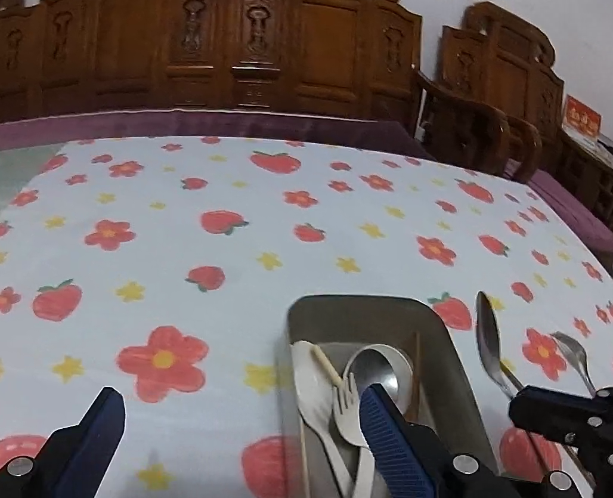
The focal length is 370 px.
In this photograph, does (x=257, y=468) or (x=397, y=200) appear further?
(x=397, y=200)

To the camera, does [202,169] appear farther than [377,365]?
Yes

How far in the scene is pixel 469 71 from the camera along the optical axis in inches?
50.06

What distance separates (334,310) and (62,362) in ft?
0.70

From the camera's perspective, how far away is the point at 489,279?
0.42m

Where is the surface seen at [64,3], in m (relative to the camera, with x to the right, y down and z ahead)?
(-0.808, -0.948, 0.898)

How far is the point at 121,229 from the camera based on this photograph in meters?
0.37

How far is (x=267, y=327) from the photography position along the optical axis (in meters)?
0.30

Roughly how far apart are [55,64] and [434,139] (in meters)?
1.34

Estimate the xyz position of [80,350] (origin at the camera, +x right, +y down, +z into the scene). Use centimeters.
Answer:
(-17.6, 7.7, 24.0)

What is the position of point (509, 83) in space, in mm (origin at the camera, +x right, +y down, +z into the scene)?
(902, -731, 1299)

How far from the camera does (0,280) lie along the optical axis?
0.28 m

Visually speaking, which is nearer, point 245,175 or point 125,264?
point 125,264

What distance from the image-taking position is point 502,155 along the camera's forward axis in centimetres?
80.9

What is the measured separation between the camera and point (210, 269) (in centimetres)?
34.2

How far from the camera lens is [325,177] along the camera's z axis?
1.817 feet

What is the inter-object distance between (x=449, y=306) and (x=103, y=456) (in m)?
0.35

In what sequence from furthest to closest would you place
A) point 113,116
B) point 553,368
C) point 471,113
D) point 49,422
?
1. point 113,116
2. point 471,113
3. point 553,368
4. point 49,422

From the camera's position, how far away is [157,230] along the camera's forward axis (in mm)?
380

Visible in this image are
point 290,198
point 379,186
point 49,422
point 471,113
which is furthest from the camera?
point 471,113

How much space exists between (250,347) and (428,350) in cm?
14.3

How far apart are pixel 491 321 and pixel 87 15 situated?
144.7cm

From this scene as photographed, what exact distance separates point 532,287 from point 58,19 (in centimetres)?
155.9
